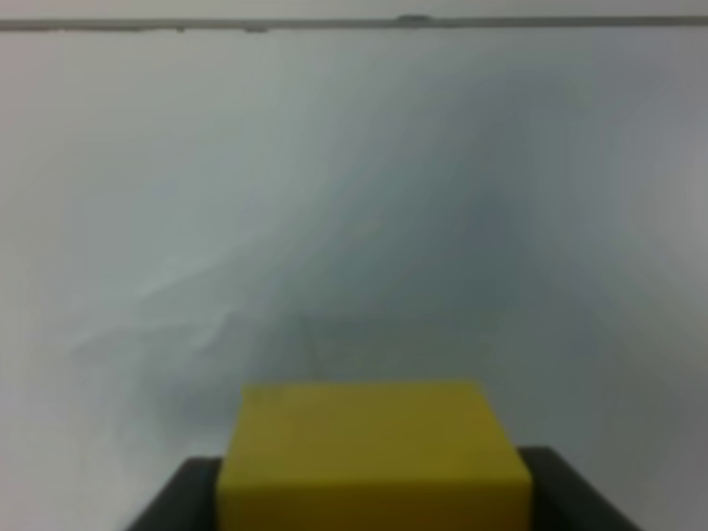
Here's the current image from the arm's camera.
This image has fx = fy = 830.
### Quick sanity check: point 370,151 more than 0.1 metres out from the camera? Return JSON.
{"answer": true}

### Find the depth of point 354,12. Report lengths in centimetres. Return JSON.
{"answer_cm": 20.0}

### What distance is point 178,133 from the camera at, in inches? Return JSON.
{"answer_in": 7.9}

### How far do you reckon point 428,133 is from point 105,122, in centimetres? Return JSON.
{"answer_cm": 7.8}

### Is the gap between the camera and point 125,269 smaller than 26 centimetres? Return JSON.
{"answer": true}

